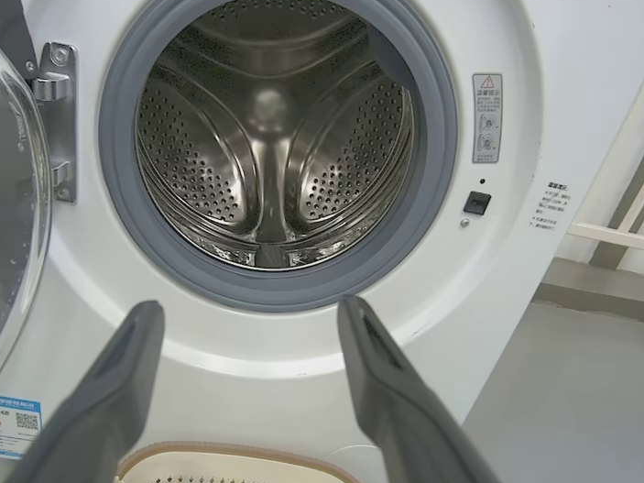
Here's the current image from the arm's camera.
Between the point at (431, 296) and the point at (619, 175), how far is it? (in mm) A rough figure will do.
1105 millimetres
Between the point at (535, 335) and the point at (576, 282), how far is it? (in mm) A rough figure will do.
283 millimetres
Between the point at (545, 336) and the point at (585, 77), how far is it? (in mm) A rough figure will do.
919 millimetres
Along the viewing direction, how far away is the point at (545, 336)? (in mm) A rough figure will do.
1180 millimetres
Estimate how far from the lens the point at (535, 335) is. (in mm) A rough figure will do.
1170 millimetres
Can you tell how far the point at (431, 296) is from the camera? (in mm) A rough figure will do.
496 millimetres
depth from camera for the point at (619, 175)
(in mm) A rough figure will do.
1327 millimetres
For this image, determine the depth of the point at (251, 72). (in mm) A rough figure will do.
634 millimetres
